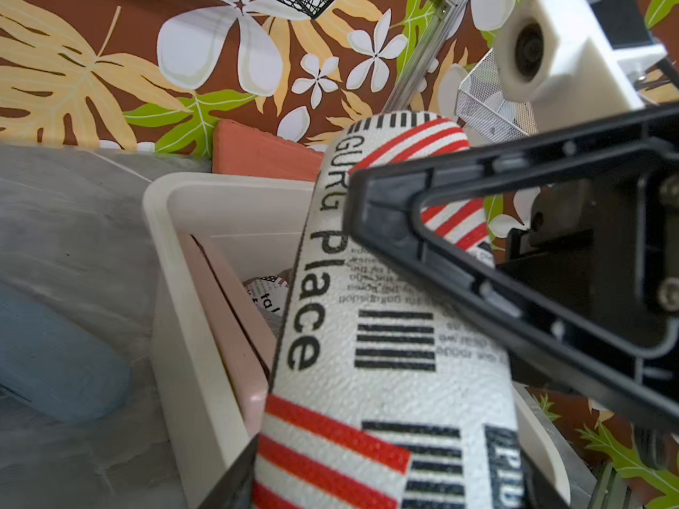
Q1. What depth does the camera see the spot at <242, 411> at in millimetres?
A1. 185 millimetres.

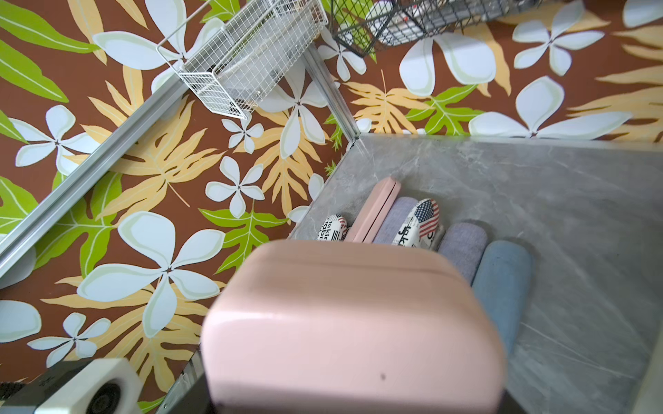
Q2. What depth does the camera see the spot at <192, 167> at in millimetres?
A2. 507 millimetres.

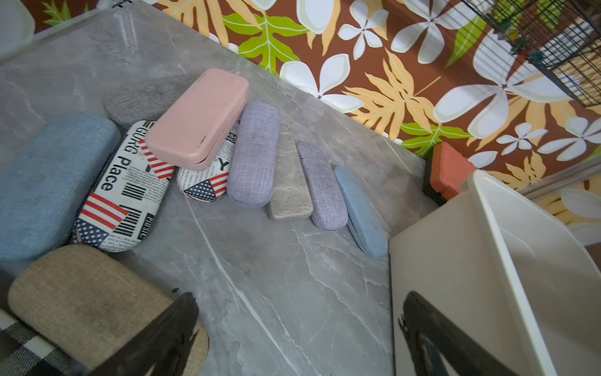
Q3. What depth does the camera see the spot at <229, 15> at in millimetres?
A3. 459 millimetres.

